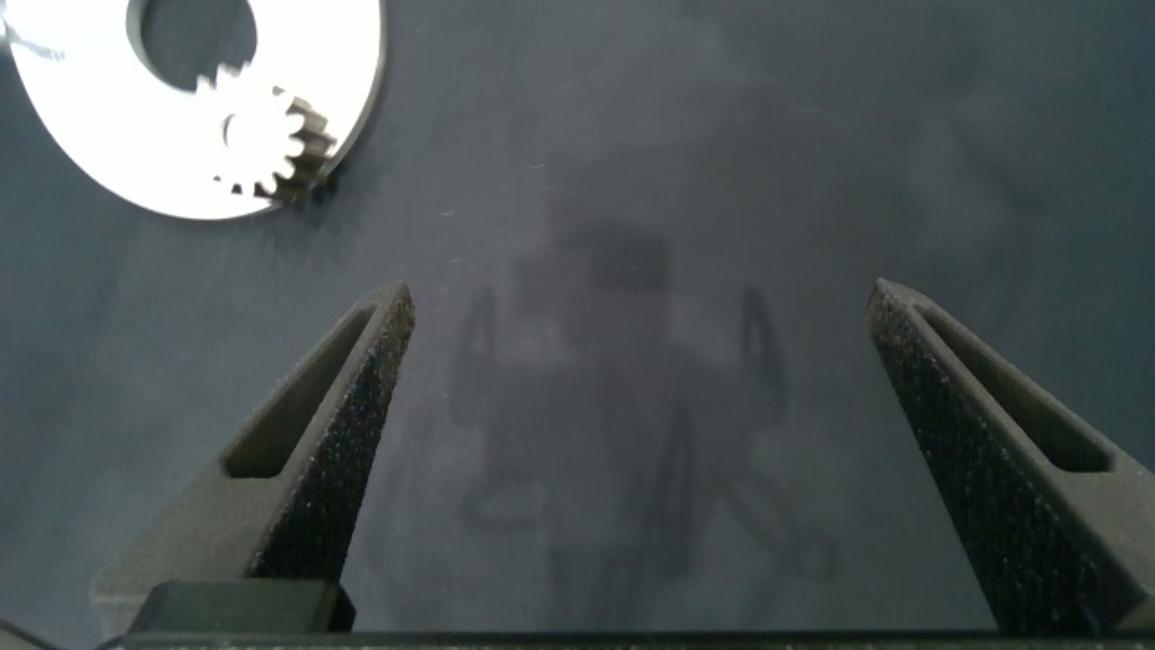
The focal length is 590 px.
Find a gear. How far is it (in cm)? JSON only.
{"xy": [275, 143], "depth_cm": 19.9}
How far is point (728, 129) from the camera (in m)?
0.224
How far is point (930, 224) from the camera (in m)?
0.226
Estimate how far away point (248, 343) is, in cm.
24.2
